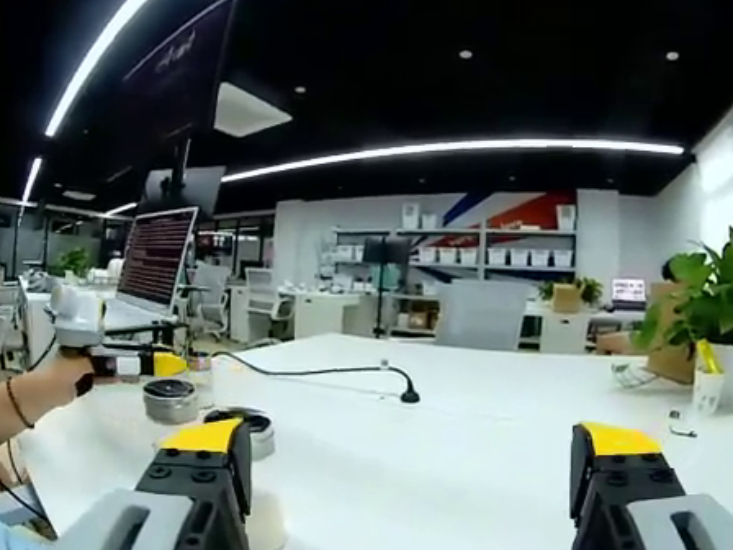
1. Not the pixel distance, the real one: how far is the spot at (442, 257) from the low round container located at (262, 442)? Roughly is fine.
Approximately 530 centimetres
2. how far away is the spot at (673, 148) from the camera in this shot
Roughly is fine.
Approximately 236 centimetres
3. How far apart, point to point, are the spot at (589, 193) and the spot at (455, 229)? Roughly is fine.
Approximately 225 centimetres
